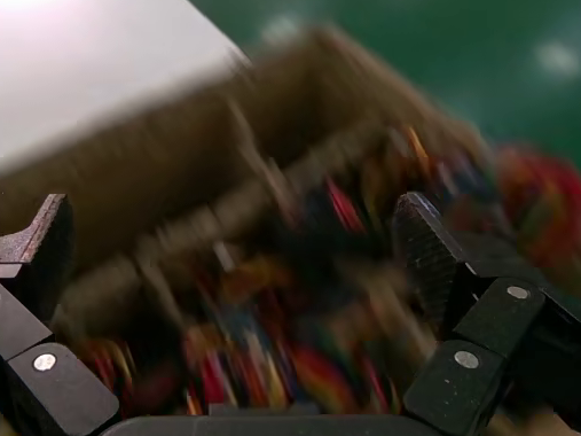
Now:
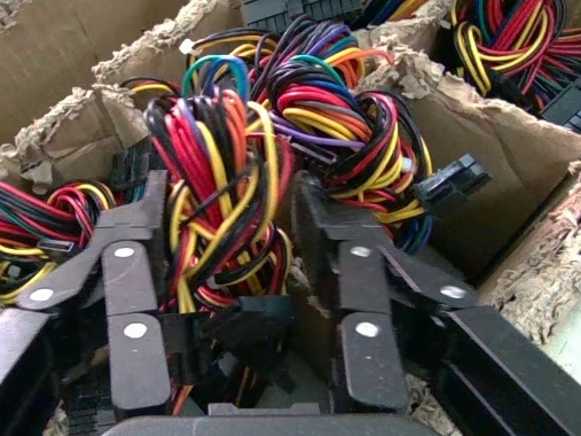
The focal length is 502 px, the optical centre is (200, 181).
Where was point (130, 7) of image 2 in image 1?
[175, 169]
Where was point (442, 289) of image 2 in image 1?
on the gripper
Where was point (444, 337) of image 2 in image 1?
on the gripper
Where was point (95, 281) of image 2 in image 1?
on the gripper
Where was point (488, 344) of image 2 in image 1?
on the gripper
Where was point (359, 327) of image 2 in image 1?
on the gripper
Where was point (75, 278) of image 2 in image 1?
on the gripper
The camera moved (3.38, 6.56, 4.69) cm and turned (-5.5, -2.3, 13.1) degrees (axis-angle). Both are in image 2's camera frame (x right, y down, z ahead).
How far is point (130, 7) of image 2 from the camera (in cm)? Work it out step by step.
Match in image 1: (175, 169)
Lens distortion: small
Without the rotation = (175, 169) rotated by (5.5, 2.3, -13.1) degrees = (187, 125)
Disparity in y = 125 - 7 = 118 px
Pixels from centre = 125 - 181 = -56 px
Depth = (focal length * move down - pixels from centre * move ahead) / disparity = (502 * 6.56 - (-56) * 4.69) / 118 = (3293.12 - (-262.64)) / 118 = 3555.76 / 118 = 30.1 cm
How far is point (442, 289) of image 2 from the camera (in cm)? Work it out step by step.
Match in image 1: it moves with the camera, so can't triangulate
Depth by eye ~ 10.1 cm
